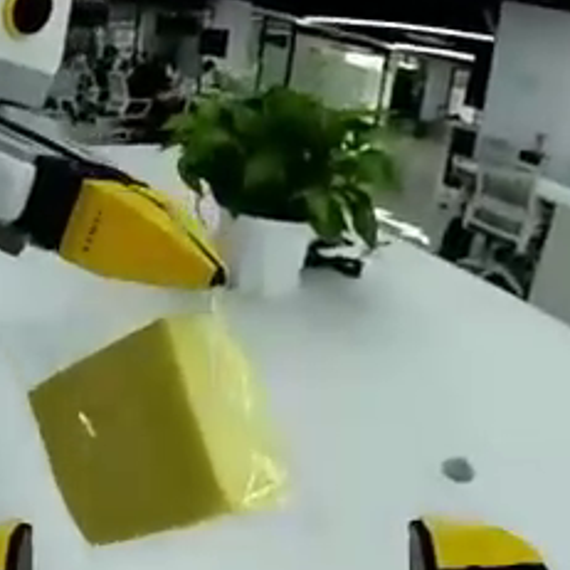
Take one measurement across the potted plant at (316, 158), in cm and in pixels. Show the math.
Actual size ≈ 27.1 cm
Edges: (220, 205), (382, 126)
Size in the image = sqrt((382 - 220)^2 + (205 - 126)^2) = 180 px
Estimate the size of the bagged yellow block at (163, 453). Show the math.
Actual size ≈ 6.7 cm
Edges: (125, 336), (187, 524)
Size in the image = sqrt((187 - 125)^2 + (524 - 336)^2) = 198 px
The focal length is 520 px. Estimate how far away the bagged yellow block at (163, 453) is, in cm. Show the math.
Distance from the camera = focal length * actual size / size in the image = 520 * 6.7 / 198 = 17.6 cm
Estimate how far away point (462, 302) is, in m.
0.909
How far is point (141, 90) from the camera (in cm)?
589.6
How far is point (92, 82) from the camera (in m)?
5.783
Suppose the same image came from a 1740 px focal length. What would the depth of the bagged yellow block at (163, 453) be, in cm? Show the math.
Distance from the camera = focal length * actual size / size in the image = 1740 * 6.7 / 198 = 58.9 cm
